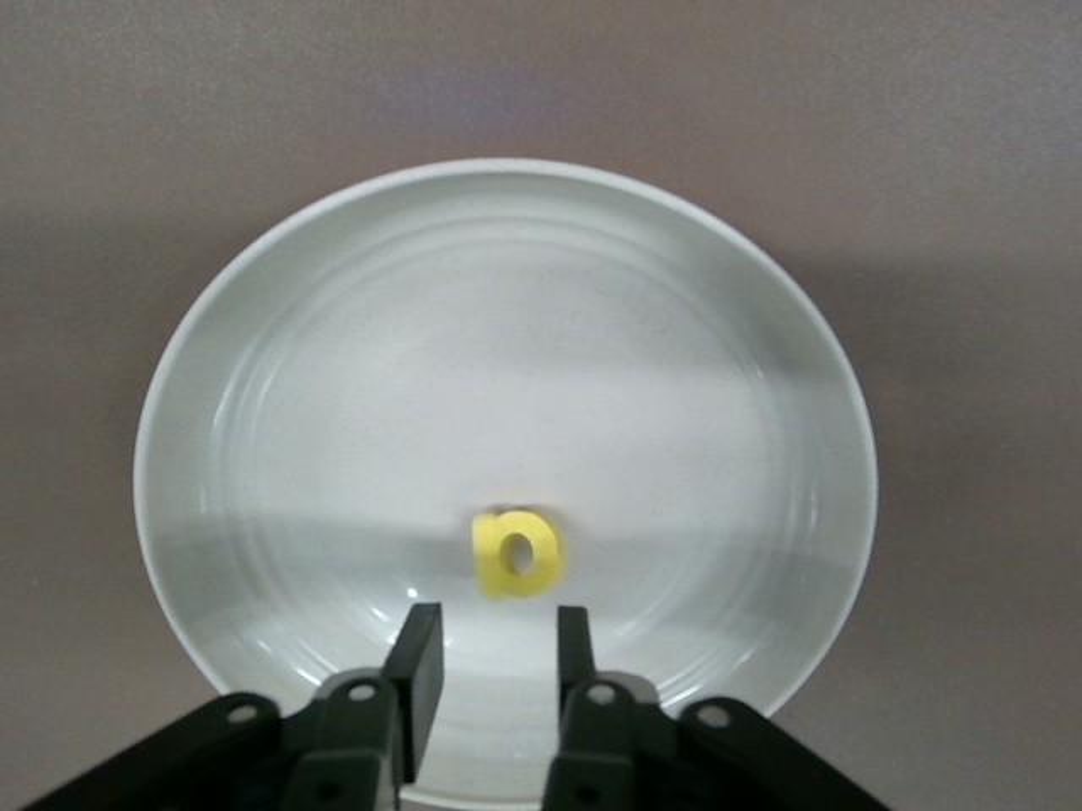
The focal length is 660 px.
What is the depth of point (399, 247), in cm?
16.3
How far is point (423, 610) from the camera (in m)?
0.154
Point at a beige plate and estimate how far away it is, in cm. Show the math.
Location: (508, 222)
Edges: (164, 611), (835, 340)
Apparent size = sqrt((835 - 164)^2 + (611 - 340)^2) = 724 px
Real size: about 19.1 cm
Distance = focal length * real size / apparent size = 660 * 19.1 / 724 = 17.4 cm
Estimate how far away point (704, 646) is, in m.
0.207
